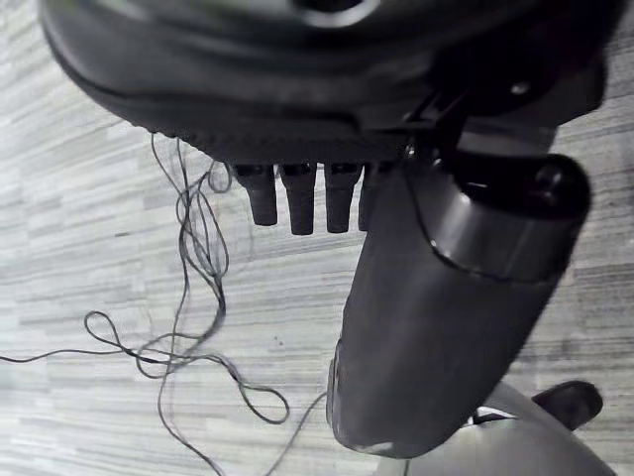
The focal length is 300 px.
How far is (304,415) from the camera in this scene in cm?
69.1

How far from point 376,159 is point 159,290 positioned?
91.0 centimetres

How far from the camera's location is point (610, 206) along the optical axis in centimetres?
50.6

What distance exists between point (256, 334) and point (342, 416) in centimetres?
65.5

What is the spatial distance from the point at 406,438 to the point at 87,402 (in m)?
1.235

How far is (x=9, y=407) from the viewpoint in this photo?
3.639ft

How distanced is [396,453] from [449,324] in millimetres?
86

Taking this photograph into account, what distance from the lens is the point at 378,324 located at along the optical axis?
0.080 m

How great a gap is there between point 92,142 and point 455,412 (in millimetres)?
1162

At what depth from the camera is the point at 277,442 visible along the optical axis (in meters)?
0.717

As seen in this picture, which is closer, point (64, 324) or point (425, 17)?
point (425, 17)

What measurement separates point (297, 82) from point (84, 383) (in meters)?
1.275

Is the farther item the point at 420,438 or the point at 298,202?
the point at 298,202

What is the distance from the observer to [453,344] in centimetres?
6.8

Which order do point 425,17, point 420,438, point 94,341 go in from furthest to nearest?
1. point 94,341
2. point 420,438
3. point 425,17

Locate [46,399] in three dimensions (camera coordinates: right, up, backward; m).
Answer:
(-0.982, -0.518, -1.026)

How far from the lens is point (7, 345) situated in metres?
1.094

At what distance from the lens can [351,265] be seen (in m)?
0.643

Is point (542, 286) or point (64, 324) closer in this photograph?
point (542, 286)

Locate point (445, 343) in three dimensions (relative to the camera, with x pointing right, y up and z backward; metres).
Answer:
(0.026, -0.022, -0.069)

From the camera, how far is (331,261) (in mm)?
658

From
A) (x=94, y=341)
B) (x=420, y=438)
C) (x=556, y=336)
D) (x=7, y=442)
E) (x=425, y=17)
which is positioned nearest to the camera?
(x=425, y=17)

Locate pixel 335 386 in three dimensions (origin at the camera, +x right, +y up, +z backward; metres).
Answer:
(0.002, -0.055, -0.120)
